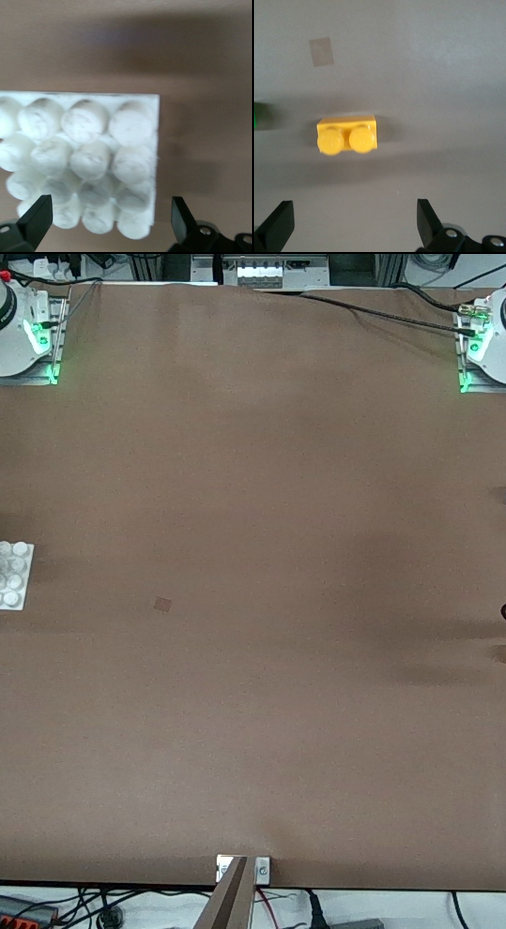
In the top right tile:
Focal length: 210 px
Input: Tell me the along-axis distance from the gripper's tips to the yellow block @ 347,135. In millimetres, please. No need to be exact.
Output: about 58 mm
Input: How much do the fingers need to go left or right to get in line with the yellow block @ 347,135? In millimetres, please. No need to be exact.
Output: 13 mm to the left
